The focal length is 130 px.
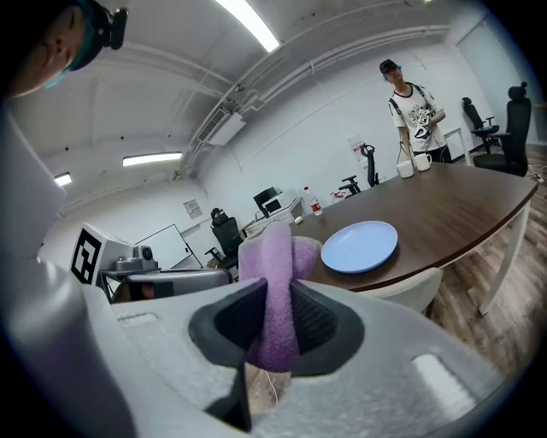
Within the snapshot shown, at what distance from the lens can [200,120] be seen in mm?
2499

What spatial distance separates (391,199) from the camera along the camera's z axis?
0.526 m

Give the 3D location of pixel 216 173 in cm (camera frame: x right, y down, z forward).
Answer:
(-193.6, -143.7, 396.0)

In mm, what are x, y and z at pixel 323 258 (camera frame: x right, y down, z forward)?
(166, 145, 415)

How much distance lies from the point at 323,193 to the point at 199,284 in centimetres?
294.1

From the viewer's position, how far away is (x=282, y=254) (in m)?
0.112

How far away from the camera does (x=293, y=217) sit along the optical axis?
2.146 m

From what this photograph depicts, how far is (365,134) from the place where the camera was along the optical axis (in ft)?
6.651

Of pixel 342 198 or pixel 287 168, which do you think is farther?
pixel 287 168

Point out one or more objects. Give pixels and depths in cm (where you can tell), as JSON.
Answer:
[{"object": "purple cloth", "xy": [276, 257], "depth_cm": 11.0}, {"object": "person", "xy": [410, 111]}]

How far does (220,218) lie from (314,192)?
2081mm

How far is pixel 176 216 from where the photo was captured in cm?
332.2

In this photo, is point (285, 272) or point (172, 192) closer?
point (285, 272)

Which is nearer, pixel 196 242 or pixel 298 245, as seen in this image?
pixel 298 245

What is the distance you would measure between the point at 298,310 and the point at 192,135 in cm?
420.5

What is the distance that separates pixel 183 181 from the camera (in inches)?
155.92

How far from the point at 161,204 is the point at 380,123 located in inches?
227.01

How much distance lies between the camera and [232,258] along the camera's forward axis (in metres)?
1.948
